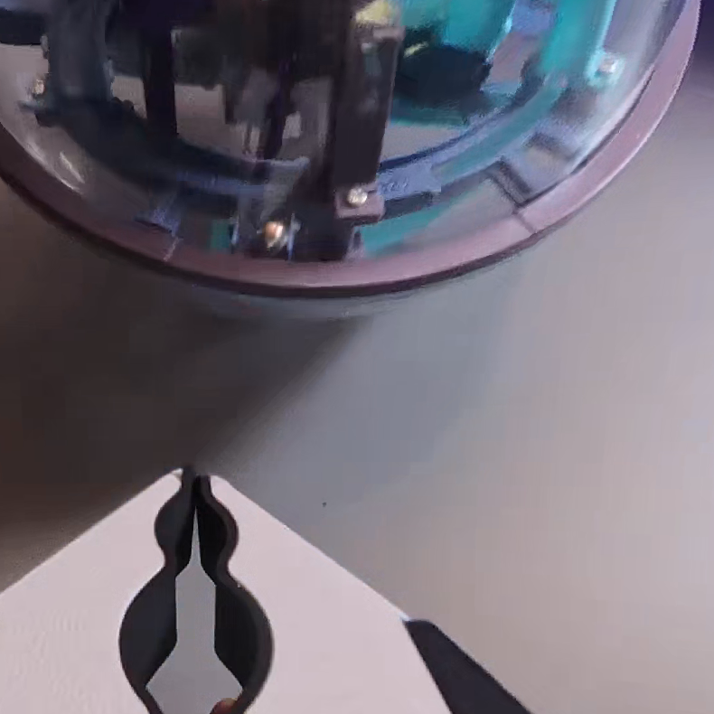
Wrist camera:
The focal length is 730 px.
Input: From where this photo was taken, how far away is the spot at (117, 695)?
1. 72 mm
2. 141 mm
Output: 1. 72 mm
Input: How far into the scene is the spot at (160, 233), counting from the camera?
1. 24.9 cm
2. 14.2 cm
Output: 2. 14.2 cm
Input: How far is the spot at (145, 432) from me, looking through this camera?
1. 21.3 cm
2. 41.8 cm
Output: 1. 21.3 cm
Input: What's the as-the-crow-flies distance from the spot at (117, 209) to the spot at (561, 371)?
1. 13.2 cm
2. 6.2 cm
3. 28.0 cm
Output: 1. 13.2 cm
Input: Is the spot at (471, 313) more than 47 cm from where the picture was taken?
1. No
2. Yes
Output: 1. No
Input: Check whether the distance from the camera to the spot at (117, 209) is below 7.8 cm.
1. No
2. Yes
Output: 1. No
